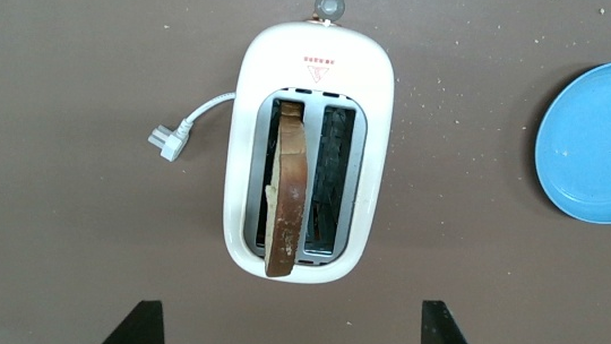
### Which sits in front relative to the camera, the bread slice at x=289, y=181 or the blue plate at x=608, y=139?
The bread slice

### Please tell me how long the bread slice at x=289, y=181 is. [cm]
13.5cm

